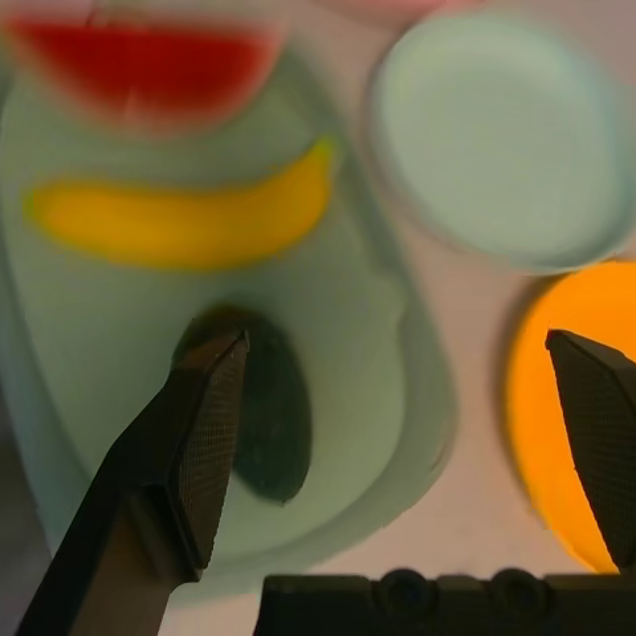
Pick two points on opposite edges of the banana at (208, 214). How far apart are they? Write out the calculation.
Actual size: about 14.2 cm
Opposite edges: (55, 238), (329, 196)
Size in the image = sqrt((329 - 55)^2 + (238 - 196)^2) = 277 px
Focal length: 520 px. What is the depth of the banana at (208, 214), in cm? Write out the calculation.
Depth = focal length * actual size / size in the image = 520 * 14.2 / 277 = 26.7 cm
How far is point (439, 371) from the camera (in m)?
0.287
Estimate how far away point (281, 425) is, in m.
0.262
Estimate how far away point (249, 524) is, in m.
0.249
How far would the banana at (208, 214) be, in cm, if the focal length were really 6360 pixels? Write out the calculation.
Depth = focal length * actual size / size in the image = 6360 * 14.2 / 277 = 326.0 cm
